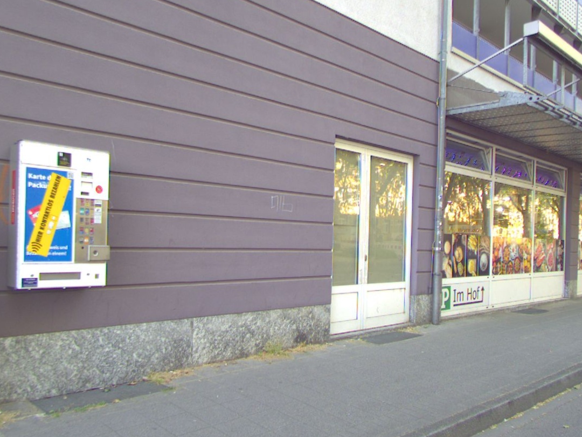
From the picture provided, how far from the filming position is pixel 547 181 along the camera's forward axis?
1431 centimetres

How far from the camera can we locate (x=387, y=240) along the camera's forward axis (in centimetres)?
767

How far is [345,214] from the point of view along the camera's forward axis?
6986 mm

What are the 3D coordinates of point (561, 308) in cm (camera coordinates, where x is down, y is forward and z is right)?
(168, 1053, 525)

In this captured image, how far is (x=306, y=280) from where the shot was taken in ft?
20.3

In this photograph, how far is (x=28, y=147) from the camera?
3773mm

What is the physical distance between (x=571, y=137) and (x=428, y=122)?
4063 millimetres

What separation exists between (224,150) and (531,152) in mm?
8095

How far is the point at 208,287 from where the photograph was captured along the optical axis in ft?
17.1

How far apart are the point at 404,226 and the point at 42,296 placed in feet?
17.6

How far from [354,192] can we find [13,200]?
4.34 m

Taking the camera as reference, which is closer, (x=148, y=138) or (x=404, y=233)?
(x=148, y=138)

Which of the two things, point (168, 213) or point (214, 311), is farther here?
point (214, 311)

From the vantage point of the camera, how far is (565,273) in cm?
1263

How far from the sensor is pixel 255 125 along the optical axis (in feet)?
18.6

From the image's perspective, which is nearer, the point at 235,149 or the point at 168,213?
the point at 168,213

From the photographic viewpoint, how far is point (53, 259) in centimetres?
388

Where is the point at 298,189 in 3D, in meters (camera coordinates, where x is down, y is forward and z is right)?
(-0.32, 6.14, 0.09)

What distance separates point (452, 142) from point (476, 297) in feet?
9.07

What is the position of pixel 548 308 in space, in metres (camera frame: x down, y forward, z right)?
(1.70, 10.65, 5.06)

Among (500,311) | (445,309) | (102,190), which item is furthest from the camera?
(500,311)

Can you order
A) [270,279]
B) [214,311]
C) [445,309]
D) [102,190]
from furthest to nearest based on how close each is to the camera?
1. [445,309]
2. [270,279]
3. [214,311]
4. [102,190]

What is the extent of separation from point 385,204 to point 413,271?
3.69 ft
